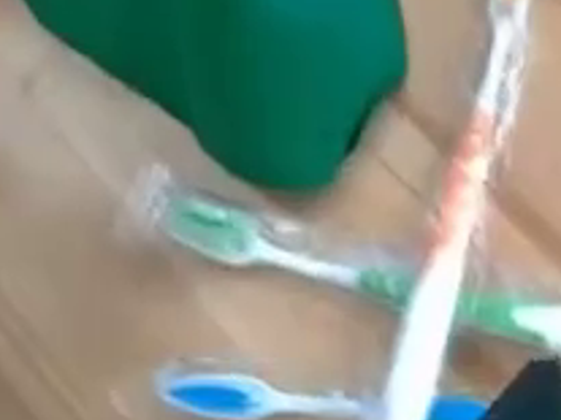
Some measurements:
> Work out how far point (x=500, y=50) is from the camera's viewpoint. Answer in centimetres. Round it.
Roughly 27 centimetres.
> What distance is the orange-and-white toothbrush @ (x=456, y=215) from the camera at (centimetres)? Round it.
25 centimetres or so.
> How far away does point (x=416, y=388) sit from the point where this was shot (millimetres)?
239 millimetres from the camera.
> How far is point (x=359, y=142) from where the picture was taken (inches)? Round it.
11 inches, roughly.
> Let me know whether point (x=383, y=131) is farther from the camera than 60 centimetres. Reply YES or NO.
NO
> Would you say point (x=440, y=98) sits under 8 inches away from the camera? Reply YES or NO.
NO
